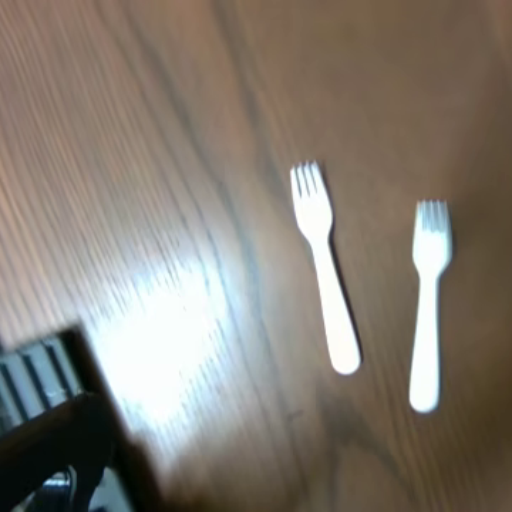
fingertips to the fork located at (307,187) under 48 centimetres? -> yep
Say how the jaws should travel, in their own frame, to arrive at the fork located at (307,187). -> left by 0.8 centimetres, then down by 3.7 centimetres, then forward by 27.4 centimetres
